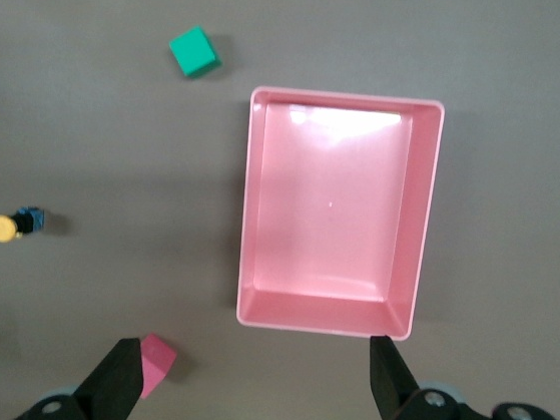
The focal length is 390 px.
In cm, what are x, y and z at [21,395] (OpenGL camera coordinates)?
(-47.1, -33.8, -71.1)

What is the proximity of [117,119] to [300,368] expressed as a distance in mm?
504

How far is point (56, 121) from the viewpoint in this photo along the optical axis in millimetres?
605

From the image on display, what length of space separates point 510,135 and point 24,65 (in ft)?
2.444

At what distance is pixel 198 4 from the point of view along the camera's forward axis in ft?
1.825

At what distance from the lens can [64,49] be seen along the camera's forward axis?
58.1 cm

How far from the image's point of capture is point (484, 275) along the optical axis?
2.003ft

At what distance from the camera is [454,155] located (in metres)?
0.577

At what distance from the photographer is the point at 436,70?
1.817 feet

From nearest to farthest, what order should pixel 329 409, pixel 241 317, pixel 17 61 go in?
1. pixel 241 317
2. pixel 17 61
3. pixel 329 409

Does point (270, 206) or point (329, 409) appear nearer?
point (270, 206)

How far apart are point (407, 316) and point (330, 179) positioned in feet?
0.740

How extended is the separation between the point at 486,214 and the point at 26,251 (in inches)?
29.53

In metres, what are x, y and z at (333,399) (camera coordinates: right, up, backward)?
(0.091, -0.326, -0.672)

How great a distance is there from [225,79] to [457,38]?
34.0 centimetres

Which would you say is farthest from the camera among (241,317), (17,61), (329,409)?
(329,409)

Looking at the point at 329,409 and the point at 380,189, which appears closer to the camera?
the point at 380,189

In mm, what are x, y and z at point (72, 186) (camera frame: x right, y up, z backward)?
(-336, 37, -625)

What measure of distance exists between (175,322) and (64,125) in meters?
0.366

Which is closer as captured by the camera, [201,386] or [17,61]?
[17,61]

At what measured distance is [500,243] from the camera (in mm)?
598

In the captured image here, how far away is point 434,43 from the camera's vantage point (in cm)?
54.6

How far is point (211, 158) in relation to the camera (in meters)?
0.601
